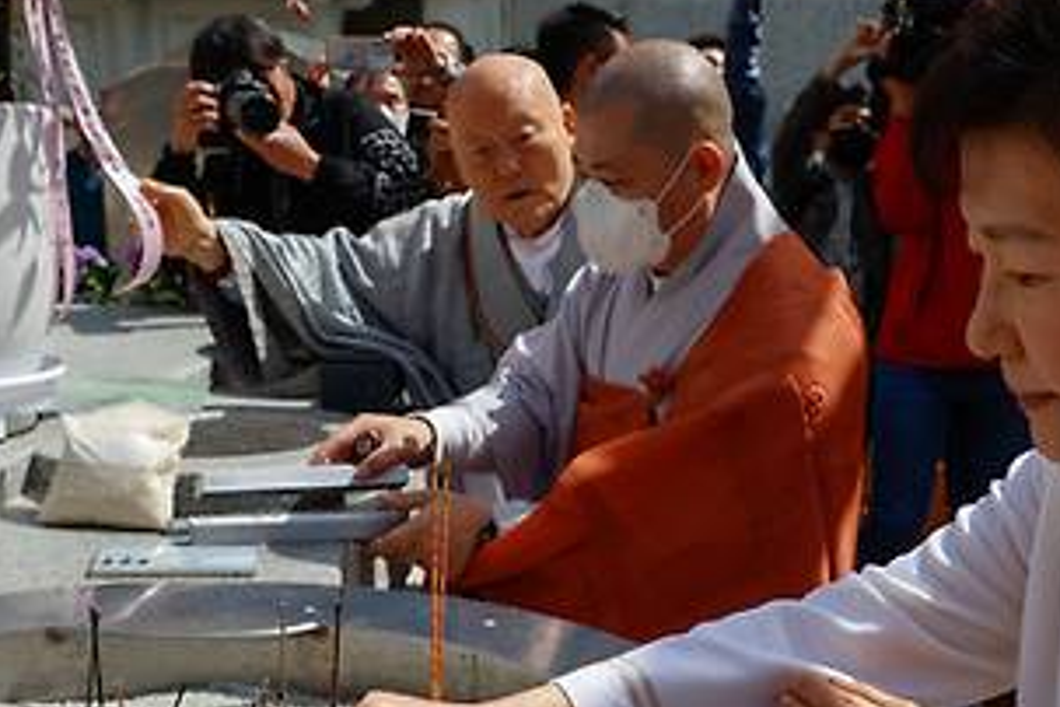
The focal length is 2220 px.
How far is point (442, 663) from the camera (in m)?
1.956
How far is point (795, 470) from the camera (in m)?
2.420
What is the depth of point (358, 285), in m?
3.349
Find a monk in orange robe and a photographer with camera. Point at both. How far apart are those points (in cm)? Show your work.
Monk in orange robe: at (652, 393), depth ~ 260.8 cm
Photographer with camera: at (928, 278), depth ~ 367.0 cm
Gap across the image ~ 56.0 cm
Depth gap = 367.0 - 260.8 = 106.2 cm
Straight-line distance = sqrt(gap across the image**2 + depth gap**2) = sqrt(56.0**2 + 106.2**2) = 120.1 cm
